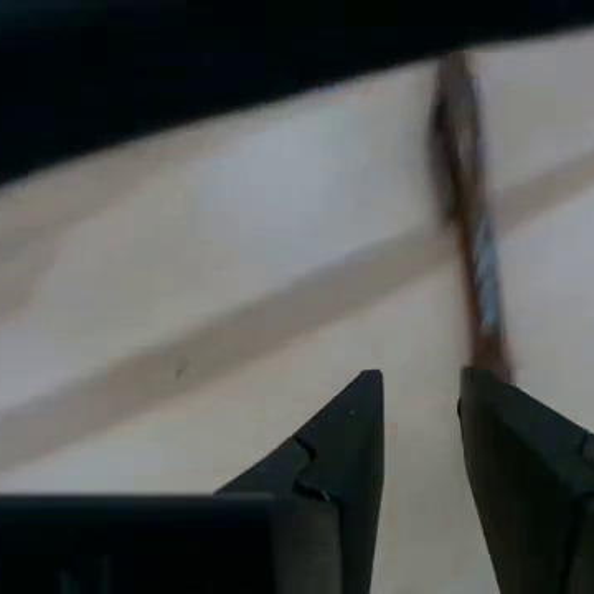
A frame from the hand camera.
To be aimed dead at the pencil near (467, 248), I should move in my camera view up.
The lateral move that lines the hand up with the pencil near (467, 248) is 0.016 metres right.
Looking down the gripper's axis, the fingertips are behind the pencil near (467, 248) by 0.051 metres.
